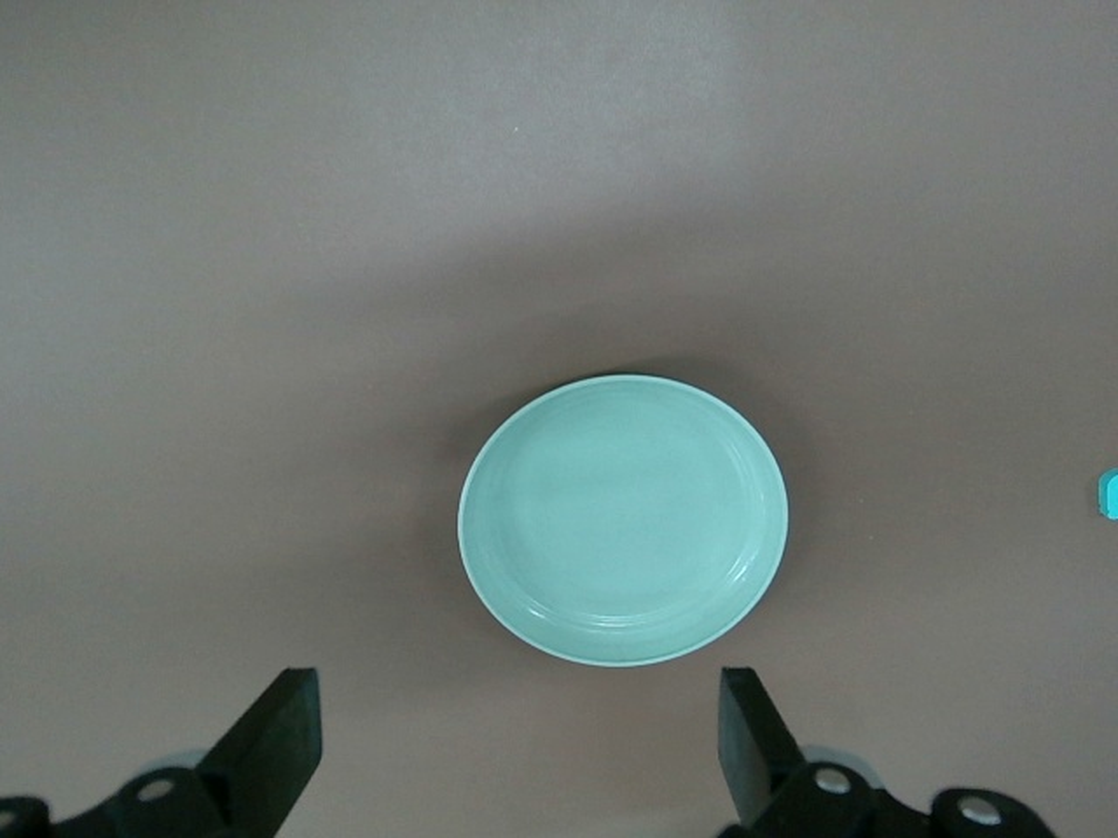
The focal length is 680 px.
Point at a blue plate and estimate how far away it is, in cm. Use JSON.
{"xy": [622, 514], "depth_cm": 42.5}
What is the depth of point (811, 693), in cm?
48.1
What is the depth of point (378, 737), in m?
0.491
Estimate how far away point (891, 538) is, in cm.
43.8
